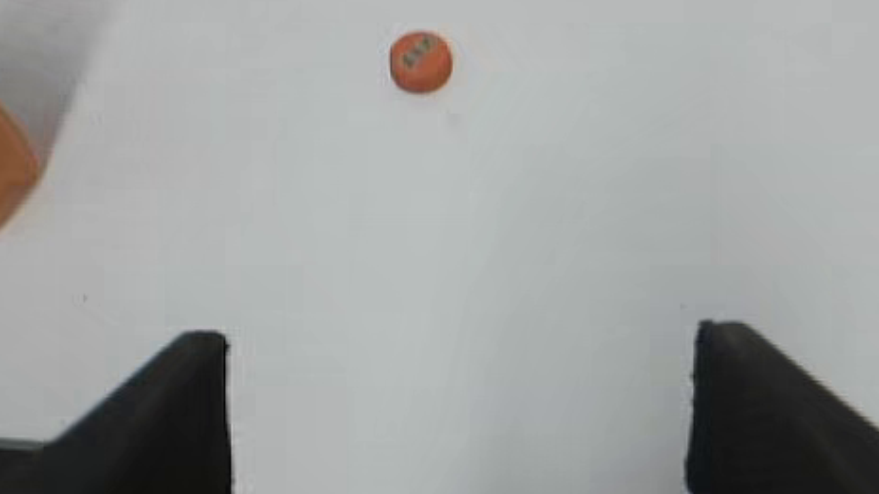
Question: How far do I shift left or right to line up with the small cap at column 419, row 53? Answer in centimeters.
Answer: left by 1.4 cm

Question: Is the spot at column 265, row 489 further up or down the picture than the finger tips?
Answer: down

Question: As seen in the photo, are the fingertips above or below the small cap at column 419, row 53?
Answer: below

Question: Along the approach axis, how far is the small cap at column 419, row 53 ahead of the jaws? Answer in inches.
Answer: 12.1 in

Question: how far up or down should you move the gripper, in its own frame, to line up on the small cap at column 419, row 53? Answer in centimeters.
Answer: down by 3.9 cm

